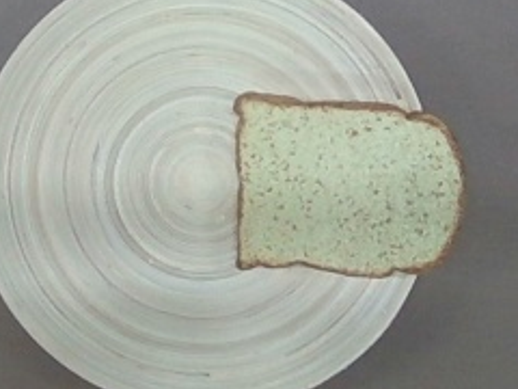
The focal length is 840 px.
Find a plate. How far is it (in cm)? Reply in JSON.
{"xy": [102, 158], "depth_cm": 56.3}
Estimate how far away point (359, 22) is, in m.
0.52
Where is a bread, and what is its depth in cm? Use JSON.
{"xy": [352, 186], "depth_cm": 52.1}
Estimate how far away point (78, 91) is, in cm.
54.8
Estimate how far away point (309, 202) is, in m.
0.53
